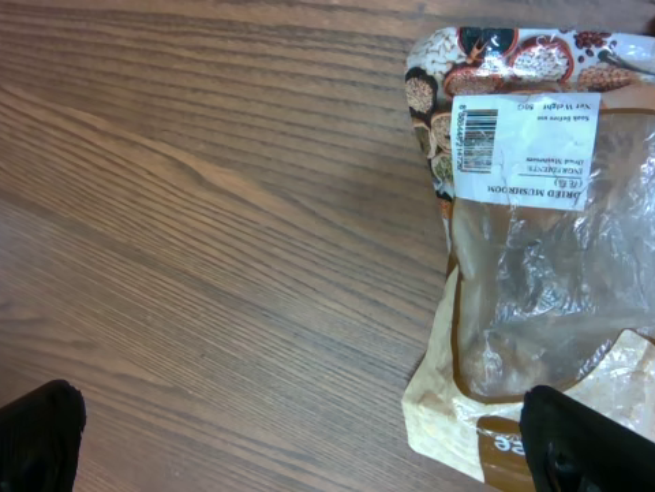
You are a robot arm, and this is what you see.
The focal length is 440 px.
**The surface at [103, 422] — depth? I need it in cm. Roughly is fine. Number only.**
34

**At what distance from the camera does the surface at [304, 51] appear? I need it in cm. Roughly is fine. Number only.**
21

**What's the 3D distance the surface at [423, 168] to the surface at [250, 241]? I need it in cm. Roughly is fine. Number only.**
10

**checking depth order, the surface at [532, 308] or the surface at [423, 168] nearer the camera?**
surface at [532, 308]

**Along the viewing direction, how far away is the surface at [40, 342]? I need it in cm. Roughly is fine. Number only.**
34

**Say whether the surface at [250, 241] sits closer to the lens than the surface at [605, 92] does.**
No.

